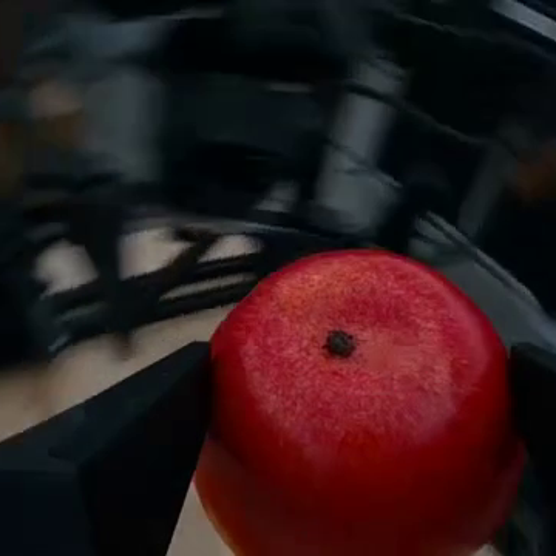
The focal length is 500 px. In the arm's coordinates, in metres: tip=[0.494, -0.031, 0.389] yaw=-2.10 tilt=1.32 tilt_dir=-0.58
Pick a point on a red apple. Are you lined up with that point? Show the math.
Red apple: pixel (359, 403)
Spot straight below the gripper: (369, 370)
Gap right in the picture ≈ -0.005 m
Gap up in the picture ≈ -0.019 m
Picture right, in the arm's axes = (cos(yaw), sin(yaw)) = (cos(-2.10), sin(-2.10)) = (-0.505, -0.863)
Picture up, in the arm's axes = (-sin(yaw), cos(yaw)) = (0.863, -0.505)
Move = gap right × picture right + gap up × picture up = -0.005 × (-0.505, -0.863) + (-0.019) × (0.863, -0.505) = (-0.014, 0.014) m
Goal = tip + move = (0.494, -0.031) + (-0.014, 0.014) = (0.480, -0.017) m
Distance to move = √((-0.014)² + 0.014²) = 0.01980 m
Lined up (within 0.02 m)? 0.01980 < 0.02, so yes
